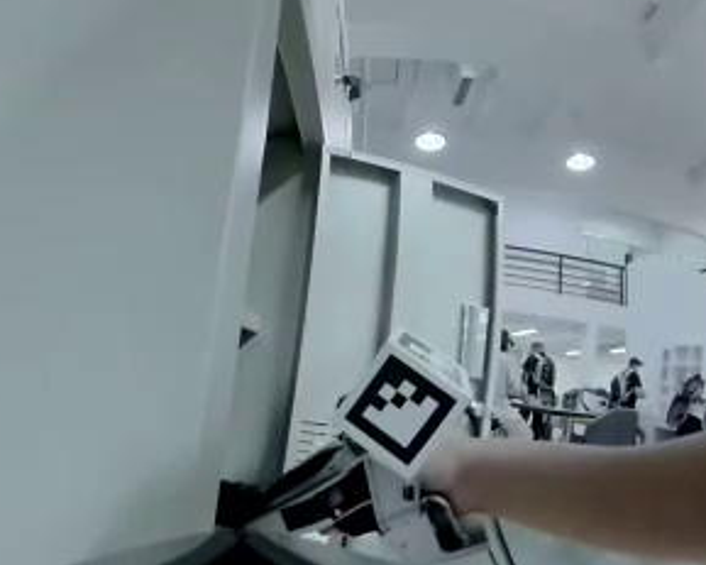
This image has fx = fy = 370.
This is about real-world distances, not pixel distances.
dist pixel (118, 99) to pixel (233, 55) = 5.1 cm
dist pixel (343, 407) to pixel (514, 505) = 15.3 cm
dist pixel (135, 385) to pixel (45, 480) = 5.5 cm
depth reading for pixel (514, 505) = 24.6 cm
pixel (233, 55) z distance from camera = 14.1 cm
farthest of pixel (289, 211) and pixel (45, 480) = pixel (289, 211)
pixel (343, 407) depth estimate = 22.8 cm
